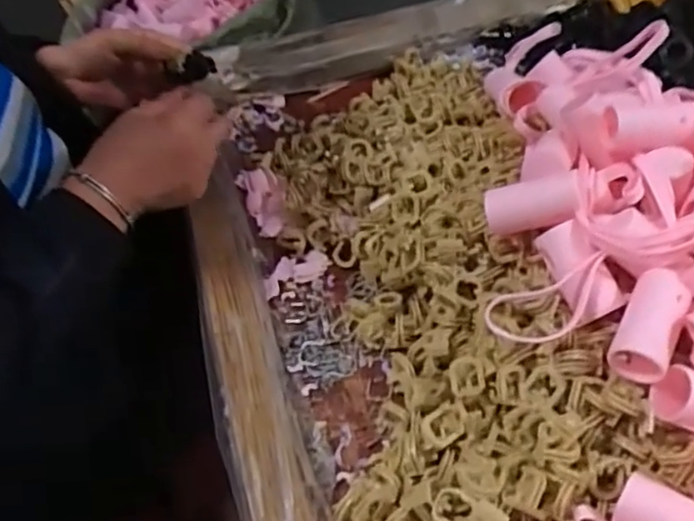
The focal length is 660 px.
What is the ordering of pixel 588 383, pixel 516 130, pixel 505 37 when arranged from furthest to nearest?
1. pixel 505 37
2. pixel 516 130
3. pixel 588 383

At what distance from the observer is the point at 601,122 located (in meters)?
0.45

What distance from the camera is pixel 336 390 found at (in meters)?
0.47

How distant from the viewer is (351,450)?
1.430 feet

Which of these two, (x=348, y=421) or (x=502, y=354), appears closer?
(x=502, y=354)

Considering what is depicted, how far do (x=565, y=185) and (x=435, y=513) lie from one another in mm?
211

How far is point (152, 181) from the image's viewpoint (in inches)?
20.59

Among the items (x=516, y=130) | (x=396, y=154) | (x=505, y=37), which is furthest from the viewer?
(x=505, y=37)

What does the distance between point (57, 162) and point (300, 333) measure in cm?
30.8

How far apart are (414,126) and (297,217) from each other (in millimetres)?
141

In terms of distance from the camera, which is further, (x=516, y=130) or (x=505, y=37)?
(x=505, y=37)

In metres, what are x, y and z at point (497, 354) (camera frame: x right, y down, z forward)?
(0.095, 0.060, 0.412)

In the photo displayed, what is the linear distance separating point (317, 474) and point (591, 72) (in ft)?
1.23

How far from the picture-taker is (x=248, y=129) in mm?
672

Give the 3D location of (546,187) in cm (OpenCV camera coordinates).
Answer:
(12.7, -4.7, 41.2)

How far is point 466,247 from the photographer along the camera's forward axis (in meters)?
0.47

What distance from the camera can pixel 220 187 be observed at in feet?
1.92

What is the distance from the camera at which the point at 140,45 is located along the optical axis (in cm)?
62.0

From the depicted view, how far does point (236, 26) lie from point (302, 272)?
0.46m

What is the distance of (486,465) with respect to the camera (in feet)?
1.24

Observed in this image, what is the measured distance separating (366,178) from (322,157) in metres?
0.06

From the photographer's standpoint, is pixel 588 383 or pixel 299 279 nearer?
pixel 588 383

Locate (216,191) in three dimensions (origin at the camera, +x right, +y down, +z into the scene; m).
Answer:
(-0.113, -0.060, 0.584)
